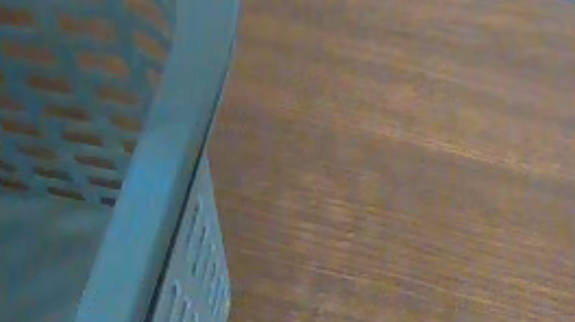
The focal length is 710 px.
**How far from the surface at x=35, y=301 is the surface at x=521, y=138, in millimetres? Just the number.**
343

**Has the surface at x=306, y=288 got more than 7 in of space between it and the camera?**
yep

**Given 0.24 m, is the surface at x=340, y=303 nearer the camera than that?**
nope

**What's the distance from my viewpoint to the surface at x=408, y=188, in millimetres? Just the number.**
484

